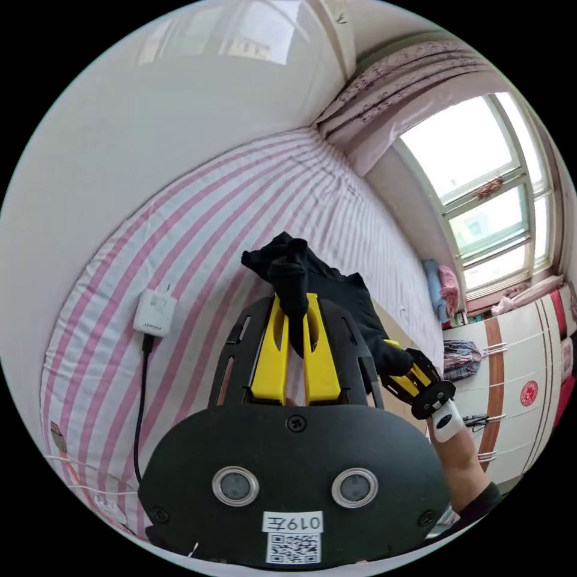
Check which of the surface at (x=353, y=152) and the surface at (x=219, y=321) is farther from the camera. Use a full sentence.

In this photo, of the surface at (x=353, y=152) and the surface at (x=219, y=321), the more distant one is the surface at (x=353, y=152).

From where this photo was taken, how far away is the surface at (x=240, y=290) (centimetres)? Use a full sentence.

The surface at (x=240, y=290) lies at roughly 35.3 cm from the camera.

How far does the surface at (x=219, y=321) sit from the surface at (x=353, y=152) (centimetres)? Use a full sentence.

The straight-line distance between the surface at (x=353, y=152) and the surface at (x=219, y=321) is 164.2 cm.

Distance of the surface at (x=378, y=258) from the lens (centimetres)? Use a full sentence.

The camera is separated from the surface at (x=378, y=258) by 90.1 cm.

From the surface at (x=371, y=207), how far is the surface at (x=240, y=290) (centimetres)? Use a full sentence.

From the surface at (x=371, y=207) to the surface at (x=240, y=290) it is 125.4 cm.

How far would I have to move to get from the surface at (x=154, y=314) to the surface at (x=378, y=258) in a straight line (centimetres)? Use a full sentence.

The actual distance between the surface at (x=154, y=314) and the surface at (x=378, y=258) is close to 103.1 cm.

